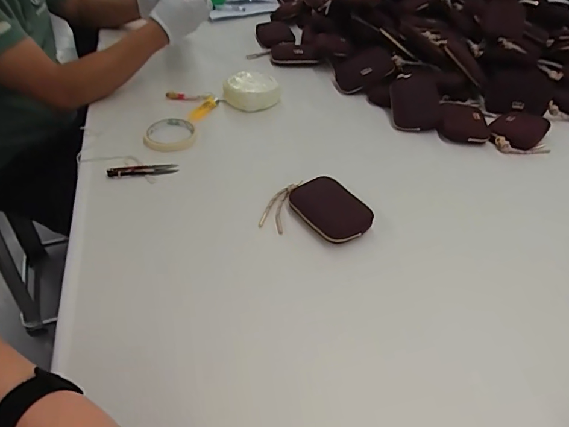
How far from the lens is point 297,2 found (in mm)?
1182

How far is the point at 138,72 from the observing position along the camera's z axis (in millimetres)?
839

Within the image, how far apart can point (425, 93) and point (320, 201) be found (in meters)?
0.38

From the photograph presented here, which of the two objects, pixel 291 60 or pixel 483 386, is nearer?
pixel 483 386

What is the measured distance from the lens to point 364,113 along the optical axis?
84.0 centimetres

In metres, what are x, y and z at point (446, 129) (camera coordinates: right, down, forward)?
(0.297, -0.153, 0.753)

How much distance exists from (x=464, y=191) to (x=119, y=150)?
0.56 metres

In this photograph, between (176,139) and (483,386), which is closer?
(483,386)

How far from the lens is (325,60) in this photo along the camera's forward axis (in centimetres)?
93.8

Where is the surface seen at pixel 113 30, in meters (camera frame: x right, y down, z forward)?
(-0.422, -0.451, 1.016)

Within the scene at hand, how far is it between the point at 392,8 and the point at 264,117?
50.0 cm

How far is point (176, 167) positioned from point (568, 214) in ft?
1.96

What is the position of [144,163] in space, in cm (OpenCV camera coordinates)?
(-22.5, -8.1, 66.4)

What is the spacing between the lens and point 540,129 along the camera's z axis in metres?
0.78

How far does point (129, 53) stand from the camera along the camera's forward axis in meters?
0.83

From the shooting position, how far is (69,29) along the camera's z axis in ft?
3.79

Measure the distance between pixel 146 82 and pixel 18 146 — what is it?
28.3cm

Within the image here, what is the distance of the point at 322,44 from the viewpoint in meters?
0.96

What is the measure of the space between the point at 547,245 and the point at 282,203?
1.189ft

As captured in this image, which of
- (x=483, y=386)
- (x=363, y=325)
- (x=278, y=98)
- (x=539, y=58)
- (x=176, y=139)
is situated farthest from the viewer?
(x=539, y=58)

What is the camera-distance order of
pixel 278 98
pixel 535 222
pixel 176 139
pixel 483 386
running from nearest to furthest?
pixel 483 386
pixel 535 222
pixel 176 139
pixel 278 98

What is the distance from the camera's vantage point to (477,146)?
0.74m
